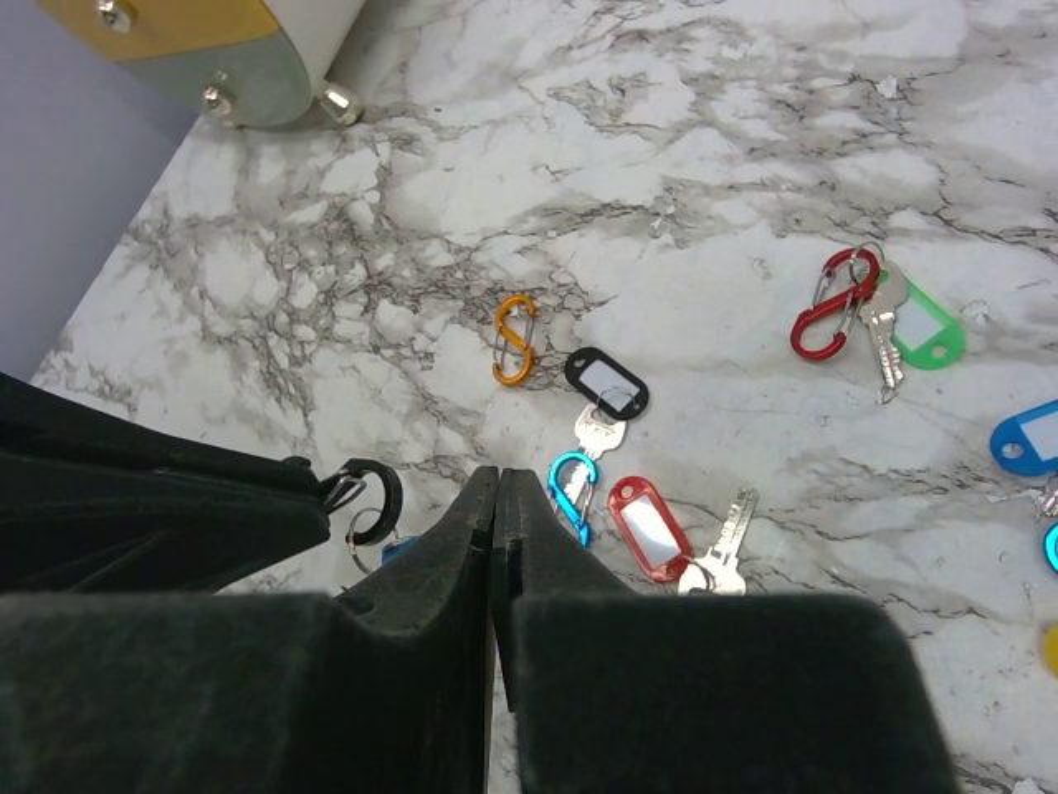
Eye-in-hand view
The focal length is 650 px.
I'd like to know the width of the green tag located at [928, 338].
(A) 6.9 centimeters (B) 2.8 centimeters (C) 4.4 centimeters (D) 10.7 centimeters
B
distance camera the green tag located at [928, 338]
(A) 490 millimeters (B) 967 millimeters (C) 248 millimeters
C
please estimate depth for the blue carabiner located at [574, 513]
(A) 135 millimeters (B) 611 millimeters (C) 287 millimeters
C
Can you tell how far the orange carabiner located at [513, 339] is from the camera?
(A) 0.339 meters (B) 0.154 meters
A
